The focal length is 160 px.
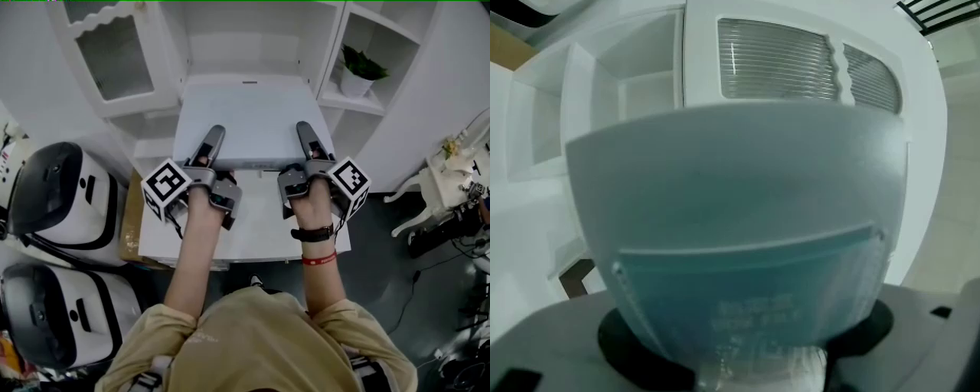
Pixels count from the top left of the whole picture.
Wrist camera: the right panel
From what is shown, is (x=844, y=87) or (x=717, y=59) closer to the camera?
(x=717, y=59)

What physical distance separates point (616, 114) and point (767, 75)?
479 mm

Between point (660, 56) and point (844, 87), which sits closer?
point (844, 87)

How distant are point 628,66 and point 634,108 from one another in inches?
5.18

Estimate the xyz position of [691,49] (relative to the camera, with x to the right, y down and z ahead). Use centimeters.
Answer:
(-8.0, -25.0, 21.2)

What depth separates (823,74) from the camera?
0.257m

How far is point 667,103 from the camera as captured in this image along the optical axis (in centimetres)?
44.6

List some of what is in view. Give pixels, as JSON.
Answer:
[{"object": "box", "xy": [740, 215]}]

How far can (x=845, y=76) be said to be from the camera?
0.839ft

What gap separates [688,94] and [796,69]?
0.699ft

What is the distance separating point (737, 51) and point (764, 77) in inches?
2.74

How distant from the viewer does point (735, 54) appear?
23.1 cm

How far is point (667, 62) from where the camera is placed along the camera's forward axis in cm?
35.6

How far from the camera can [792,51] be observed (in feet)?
0.793

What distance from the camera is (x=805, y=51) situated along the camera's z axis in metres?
0.243

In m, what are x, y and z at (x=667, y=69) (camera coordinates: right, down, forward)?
(-0.210, -0.377, 0.386)

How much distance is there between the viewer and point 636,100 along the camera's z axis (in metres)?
0.427

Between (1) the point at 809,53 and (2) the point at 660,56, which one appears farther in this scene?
(2) the point at 660,56
